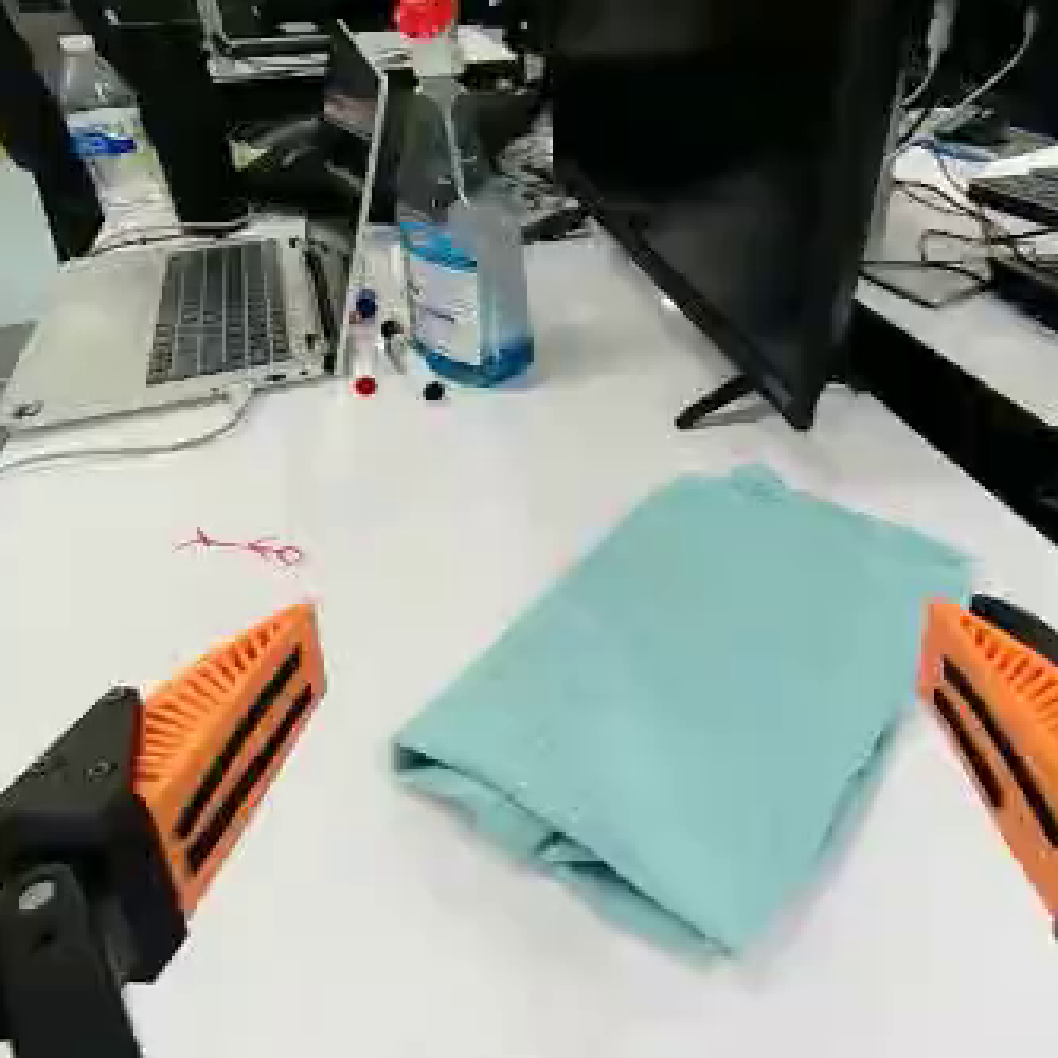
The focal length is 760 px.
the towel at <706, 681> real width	17.5 centimetres
